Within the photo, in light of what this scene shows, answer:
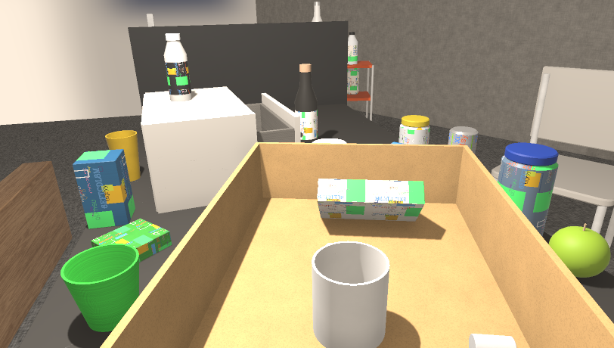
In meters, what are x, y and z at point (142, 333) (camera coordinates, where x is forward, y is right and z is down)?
(0.358, -0.146, 0.141)

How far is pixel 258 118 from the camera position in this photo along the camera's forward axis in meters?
1.10

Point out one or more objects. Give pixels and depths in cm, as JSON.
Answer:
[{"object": "bottle", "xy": [306, 105], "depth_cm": 104.4}, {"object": "mug", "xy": [349, 306], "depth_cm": 42.3}, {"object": "cup", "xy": [106, 293], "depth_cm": 46.4}]

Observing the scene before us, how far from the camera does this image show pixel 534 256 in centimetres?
44.7

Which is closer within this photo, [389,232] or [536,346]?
[536,346]

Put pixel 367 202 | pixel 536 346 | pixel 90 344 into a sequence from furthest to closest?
pixel 367 202 > pixel 90 344 > pixel 536 346

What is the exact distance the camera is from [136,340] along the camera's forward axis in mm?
348

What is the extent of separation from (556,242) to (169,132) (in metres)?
0.65

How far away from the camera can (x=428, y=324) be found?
48.9 centimetres

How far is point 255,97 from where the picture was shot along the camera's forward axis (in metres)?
1.59

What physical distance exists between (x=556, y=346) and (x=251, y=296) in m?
0.35

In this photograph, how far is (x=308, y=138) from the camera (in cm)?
107.7

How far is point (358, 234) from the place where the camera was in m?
0.69

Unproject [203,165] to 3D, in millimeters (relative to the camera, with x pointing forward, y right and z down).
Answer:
(780, -199, -17)

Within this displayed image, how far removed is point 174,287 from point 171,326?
4.0 centimetres

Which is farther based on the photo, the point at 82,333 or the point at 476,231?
the point at 476,231

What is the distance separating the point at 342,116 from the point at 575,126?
3.609 feet

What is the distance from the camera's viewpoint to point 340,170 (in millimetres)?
792
